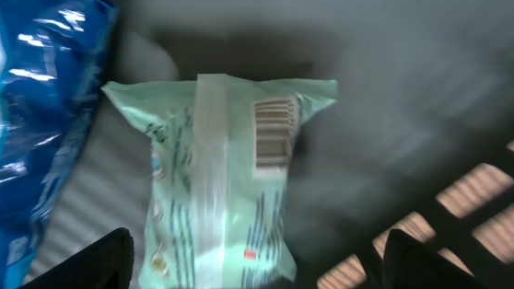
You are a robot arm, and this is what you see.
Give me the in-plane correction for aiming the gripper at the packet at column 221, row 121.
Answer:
left by 1.1 cm, then up by 3.2 cm
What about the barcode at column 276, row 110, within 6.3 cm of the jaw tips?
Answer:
yes
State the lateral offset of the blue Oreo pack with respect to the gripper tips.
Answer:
left by 7.2 cm
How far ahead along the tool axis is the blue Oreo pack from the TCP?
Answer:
3.6 cm
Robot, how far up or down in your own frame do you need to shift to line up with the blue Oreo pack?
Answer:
up by 6.5 cm
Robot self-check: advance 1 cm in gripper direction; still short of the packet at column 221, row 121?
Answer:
yes
